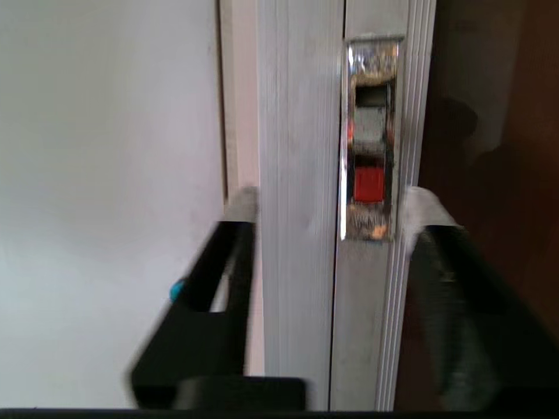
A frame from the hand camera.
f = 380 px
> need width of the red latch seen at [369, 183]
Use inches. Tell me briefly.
The physical width of the red latch seen at [369, 183] comes out to 0.4 in.
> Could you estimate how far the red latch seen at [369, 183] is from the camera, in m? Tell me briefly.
The red latch seen at [369, 183] has a depth from the camera of 0.136 m.
